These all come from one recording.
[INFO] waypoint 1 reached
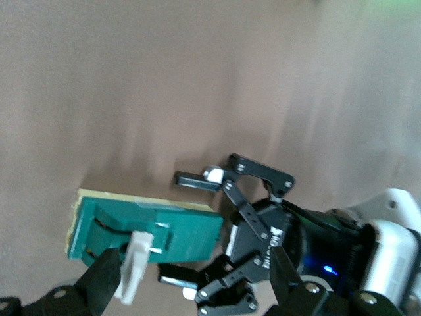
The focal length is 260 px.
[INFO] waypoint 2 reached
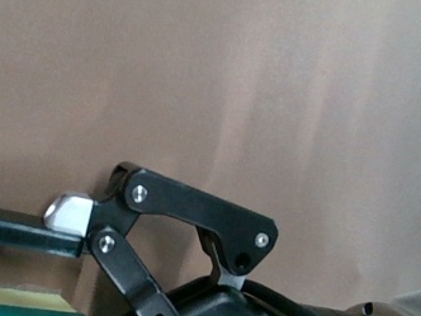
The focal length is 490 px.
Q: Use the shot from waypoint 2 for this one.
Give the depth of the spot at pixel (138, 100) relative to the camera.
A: Approx. 20.0 centimetres.
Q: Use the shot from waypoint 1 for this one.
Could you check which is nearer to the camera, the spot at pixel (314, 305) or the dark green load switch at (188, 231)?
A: The spot at pixel (314, 305).
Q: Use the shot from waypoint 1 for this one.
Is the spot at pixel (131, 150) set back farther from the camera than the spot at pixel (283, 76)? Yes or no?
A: No.
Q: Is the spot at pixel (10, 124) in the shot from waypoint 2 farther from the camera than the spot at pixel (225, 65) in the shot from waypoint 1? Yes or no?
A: No.
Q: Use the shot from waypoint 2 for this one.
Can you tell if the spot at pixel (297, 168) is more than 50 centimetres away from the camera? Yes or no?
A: No.
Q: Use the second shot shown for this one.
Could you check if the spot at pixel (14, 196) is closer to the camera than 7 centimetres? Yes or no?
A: No.
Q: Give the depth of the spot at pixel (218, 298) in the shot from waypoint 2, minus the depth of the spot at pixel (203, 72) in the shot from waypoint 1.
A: -5.8 centimetres.
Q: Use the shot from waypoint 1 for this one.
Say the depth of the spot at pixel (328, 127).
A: Approx. 33.6 centimetres.
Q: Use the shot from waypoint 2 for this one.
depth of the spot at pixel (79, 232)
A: Approx. 15.5 centimetres.
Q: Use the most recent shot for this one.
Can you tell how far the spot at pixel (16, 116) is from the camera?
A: Approx. 16.6 centimetres.
